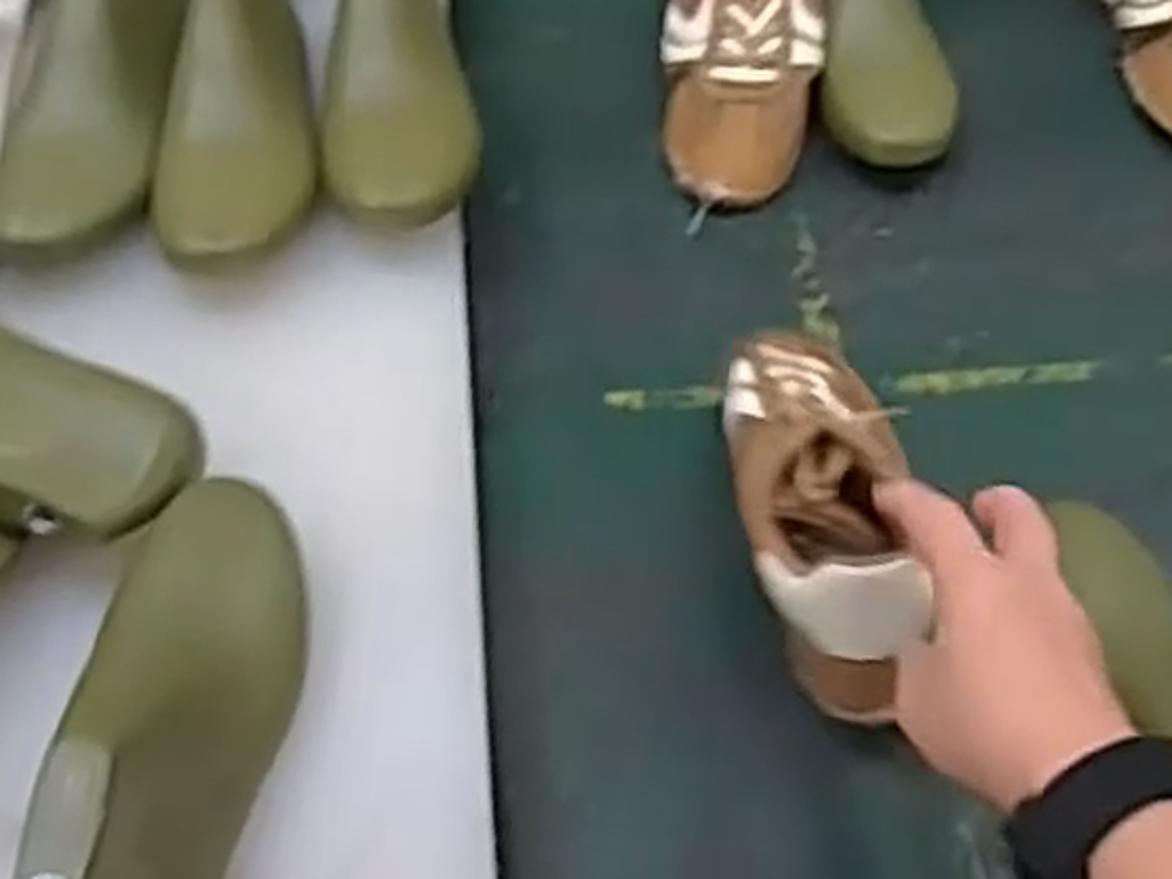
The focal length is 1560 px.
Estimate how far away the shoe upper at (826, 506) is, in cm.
66.1
